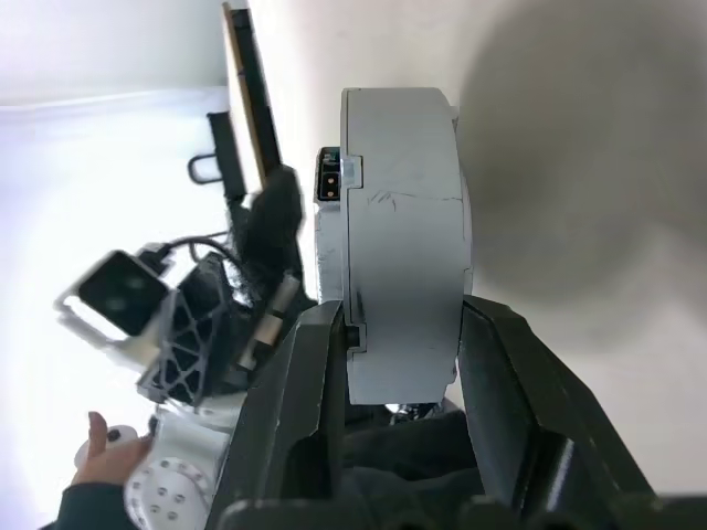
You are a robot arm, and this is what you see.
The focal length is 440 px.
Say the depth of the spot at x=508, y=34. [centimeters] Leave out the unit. 12.3
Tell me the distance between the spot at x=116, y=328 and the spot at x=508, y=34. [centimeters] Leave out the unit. 20.9
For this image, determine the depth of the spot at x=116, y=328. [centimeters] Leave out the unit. 21.4
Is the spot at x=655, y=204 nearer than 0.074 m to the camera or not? no
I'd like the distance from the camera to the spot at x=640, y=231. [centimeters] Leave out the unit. 9.9
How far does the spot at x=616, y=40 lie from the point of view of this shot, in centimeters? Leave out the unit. 9.3
